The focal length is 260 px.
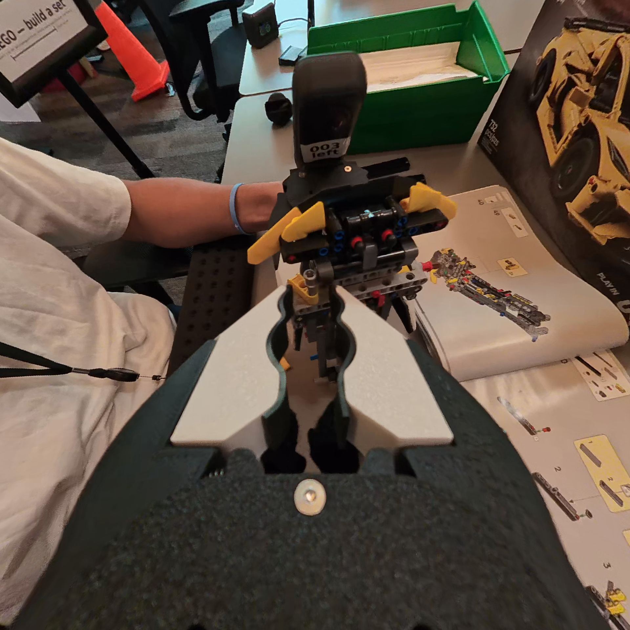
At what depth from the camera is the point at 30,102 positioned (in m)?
2.145

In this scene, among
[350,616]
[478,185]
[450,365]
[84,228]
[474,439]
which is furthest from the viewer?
[478,185]

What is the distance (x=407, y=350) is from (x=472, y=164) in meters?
0.483

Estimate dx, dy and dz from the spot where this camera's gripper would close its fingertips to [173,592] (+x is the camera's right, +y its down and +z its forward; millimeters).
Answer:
(-20, 56, -113)

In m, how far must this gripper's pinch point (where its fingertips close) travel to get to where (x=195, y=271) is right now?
0.304

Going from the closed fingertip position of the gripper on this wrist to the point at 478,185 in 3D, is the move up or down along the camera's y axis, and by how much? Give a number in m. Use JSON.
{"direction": "up", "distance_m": 0.188}

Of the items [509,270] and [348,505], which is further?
[509,270]

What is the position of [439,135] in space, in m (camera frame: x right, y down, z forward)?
(0.207, -0.298, 0.439)

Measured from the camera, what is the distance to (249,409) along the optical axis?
71 mm

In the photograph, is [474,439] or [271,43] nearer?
[474,439]

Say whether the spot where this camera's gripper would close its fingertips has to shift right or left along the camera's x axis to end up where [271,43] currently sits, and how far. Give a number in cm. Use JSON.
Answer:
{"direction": "left", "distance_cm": 10.9}

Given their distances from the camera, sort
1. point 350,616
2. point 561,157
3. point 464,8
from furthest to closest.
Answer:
point 464,8 → point 561,157 → point 350,616

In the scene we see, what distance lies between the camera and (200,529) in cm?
4.5

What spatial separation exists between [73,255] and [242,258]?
1.191 meters

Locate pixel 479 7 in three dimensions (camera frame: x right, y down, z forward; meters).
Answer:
(0.262, -0.491, 0.422)

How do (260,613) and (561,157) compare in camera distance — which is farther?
(561,157)

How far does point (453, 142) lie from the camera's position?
45.1cm

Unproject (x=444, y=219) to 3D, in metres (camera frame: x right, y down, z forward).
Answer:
(0.067, -0.050, 0.137)

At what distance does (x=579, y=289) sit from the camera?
0.300 meters

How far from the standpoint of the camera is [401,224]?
132 mm

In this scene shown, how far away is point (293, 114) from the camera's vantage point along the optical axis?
0.586 feet

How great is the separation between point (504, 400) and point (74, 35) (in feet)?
2.997

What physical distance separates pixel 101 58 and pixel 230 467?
144.55 inches

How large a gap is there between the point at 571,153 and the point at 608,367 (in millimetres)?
248

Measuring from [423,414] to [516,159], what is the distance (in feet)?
1.560

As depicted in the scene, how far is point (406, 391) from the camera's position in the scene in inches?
2.96

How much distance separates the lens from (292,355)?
1.131 ft
